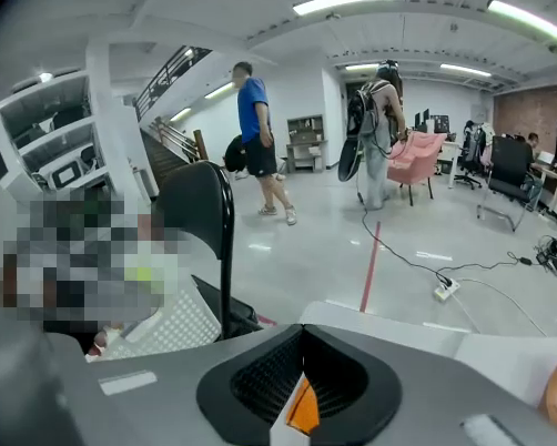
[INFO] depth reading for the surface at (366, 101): 1.14 m
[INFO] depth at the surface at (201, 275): 1.27 m
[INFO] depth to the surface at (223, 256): 0.31 m
